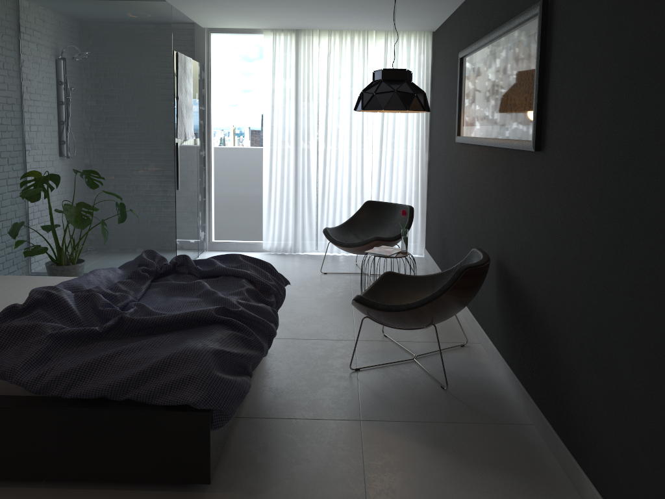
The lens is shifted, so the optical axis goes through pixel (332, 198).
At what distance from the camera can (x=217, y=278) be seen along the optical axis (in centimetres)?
322

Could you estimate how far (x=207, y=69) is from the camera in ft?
20.9

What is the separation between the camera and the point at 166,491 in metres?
2.26

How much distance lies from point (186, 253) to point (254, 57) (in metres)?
2.30

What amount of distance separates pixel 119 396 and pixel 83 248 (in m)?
3.50

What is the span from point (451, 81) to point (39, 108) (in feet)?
12.4

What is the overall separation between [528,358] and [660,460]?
121 cm

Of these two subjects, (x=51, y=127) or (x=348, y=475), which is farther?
(x=51, y=127)

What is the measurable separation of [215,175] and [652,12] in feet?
17.4

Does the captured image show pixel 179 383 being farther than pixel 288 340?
No

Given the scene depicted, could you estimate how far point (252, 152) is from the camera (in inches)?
257

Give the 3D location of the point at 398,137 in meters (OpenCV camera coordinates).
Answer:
(0.73, -0.67, 6.36)

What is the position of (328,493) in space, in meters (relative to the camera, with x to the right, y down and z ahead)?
(-0.01, 1.16, 2.26)

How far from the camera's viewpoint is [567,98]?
8.23ft

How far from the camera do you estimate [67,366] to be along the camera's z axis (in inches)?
90.6

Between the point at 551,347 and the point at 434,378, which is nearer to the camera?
the point at 551,347

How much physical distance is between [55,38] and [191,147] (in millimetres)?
1567

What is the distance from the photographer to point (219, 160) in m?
6.55

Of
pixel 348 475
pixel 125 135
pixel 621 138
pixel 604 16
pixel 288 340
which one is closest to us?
pixel 621 138

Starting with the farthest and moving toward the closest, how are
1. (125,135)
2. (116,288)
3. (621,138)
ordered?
(125,135) > (116,288) > (621,138)

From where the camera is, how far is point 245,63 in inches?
253

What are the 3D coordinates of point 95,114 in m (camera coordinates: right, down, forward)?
(-2.18, -0.77, 5.26)

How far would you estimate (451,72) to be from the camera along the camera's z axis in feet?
17.0
